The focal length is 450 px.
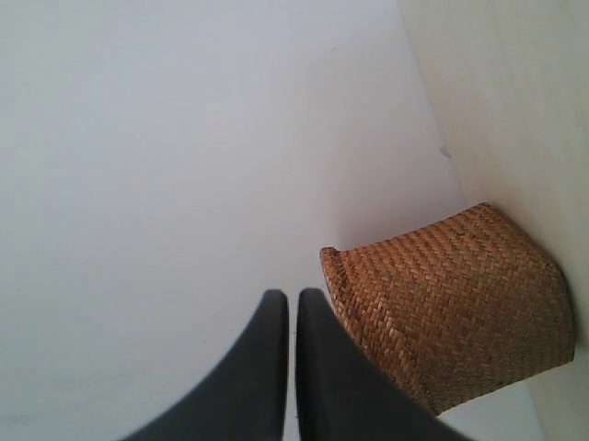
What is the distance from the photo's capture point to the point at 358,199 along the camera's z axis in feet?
2.223

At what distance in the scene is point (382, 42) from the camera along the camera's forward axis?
0.609m

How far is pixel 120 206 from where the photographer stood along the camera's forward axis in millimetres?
659

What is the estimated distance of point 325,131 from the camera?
0.641 meters

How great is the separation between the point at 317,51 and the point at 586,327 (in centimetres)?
44.9

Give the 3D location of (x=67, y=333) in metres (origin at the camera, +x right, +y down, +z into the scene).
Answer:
(-0.352, 0.208, 0.719)

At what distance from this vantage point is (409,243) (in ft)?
1.852

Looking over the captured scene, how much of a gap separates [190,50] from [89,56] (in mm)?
129

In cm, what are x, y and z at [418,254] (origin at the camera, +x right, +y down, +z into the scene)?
(15.1, 6.5, 54.1)

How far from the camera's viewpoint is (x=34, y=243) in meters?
0.669

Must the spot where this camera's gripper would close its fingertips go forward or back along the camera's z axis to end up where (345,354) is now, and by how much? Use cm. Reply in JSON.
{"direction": "back", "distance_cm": 3.5}

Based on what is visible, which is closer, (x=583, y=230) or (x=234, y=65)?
(x=583, y=230)

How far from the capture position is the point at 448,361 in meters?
0.492

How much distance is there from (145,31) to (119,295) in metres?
0.390

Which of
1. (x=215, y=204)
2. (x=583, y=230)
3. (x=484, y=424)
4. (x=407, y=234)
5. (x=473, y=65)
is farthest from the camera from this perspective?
(x=484, y=424)

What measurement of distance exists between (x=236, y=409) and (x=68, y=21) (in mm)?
635

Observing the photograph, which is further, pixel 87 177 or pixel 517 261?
pixel 87 177

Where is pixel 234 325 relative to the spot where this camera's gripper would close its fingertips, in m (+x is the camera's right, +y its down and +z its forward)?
(-0.092, 0.170, 0.613)

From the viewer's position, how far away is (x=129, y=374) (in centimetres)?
75.1

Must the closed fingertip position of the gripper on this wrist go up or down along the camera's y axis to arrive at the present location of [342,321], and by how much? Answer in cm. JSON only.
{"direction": "down", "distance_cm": 10.5}

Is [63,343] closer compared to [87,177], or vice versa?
[87,177]

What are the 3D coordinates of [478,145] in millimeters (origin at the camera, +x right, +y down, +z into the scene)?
(220, -65, 538)

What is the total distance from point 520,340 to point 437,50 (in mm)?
336

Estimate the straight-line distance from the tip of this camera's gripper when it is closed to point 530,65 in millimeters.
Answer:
331

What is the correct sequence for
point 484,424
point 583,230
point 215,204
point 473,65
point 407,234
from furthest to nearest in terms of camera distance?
point 484,424
point 215,204
point 407,234
point 473,65
point 583,230

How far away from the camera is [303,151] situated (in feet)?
2.127

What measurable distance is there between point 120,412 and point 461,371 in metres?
0.577
